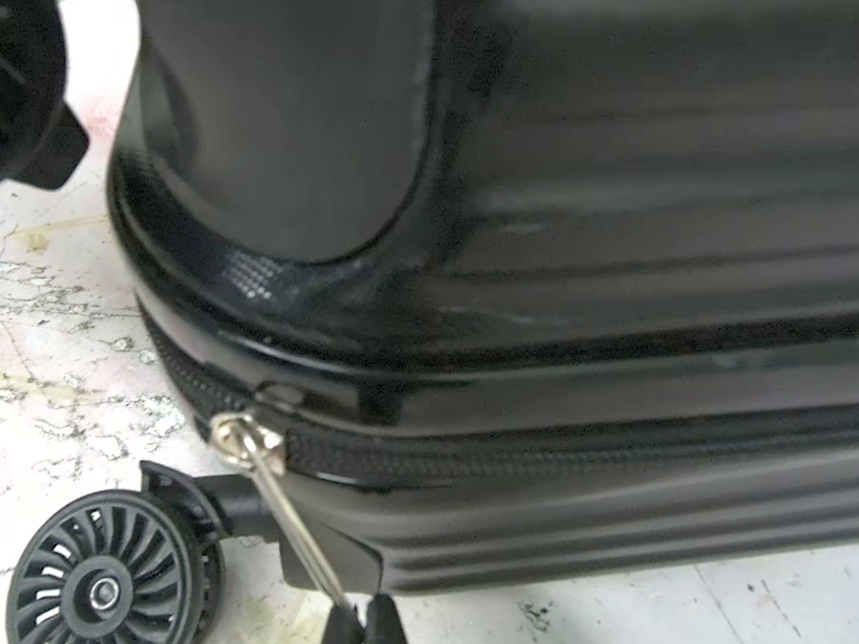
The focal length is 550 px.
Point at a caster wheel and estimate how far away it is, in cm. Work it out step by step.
Position in the image: (112, 566)
Opposite edges: (9, 589), (200, 615)
Size in the image = sqrt((200 - 9)^2 + (615 - 589)^2) = 193 px
Real size ≈ 5.7 cm
Distance = focal length * real size / size in the image = 550 * 5.7 / 193 = 16.2 cm
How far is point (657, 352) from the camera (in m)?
0.084
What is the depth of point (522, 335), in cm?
8.1
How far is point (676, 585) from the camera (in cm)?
18.8
